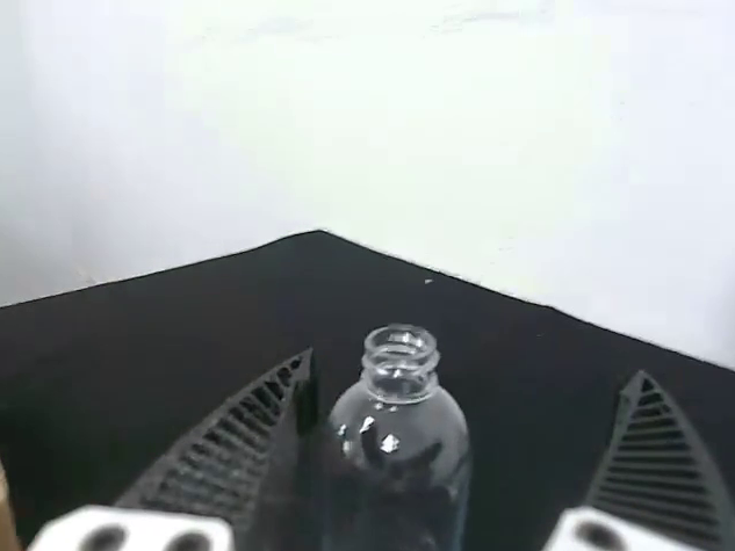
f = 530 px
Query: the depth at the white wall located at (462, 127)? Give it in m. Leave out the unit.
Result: 0.448
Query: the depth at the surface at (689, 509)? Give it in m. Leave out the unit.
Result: 0.079
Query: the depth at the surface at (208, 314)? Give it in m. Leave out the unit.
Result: 0.366
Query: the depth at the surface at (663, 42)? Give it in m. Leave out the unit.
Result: 0.339
